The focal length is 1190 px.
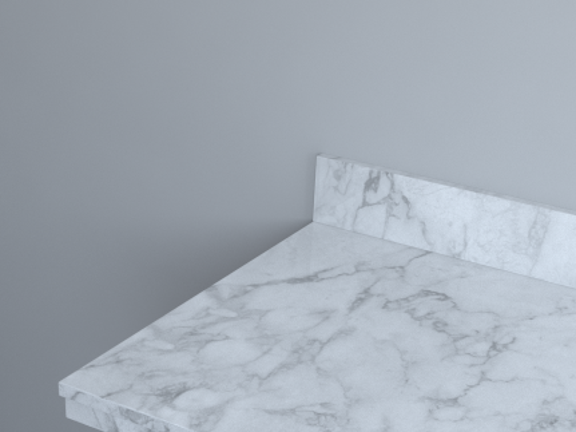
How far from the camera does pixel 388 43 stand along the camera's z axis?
5.75 feet

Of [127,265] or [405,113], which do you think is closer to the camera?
[405,113]

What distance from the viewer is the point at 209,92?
1.94 meters

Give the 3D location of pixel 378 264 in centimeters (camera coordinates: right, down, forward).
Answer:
(13, 7, 175)

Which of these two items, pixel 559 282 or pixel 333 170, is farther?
pixel 333 170

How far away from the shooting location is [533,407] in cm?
138

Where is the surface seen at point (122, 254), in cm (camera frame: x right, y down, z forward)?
(-30, 7, 215)

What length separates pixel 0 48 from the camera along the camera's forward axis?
84.4 inches

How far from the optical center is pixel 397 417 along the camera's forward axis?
4.41 ft

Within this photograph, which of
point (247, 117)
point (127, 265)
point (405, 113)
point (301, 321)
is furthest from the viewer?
point (127, 265)

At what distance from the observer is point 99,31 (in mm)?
2017

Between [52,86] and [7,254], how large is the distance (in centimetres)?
38

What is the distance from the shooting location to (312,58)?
182 centimetres

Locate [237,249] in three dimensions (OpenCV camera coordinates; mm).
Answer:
(-86, 57, 2009)

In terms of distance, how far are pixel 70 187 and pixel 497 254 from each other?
2.71 feet

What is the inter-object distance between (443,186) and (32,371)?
1027 mm

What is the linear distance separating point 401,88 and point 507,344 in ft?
1.44

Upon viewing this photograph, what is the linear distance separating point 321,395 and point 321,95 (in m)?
0.60

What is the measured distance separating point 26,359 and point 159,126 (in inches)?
25.3

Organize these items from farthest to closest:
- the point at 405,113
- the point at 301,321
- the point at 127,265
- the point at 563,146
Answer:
1. the point at 127,265
2. the point at 405,113
3. the point at 563,146
4. the point at 301,321

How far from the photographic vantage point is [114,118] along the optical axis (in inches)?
81.0

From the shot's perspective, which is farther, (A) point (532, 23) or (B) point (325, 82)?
(B) point (325, 82)

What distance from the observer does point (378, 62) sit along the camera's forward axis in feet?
5.80
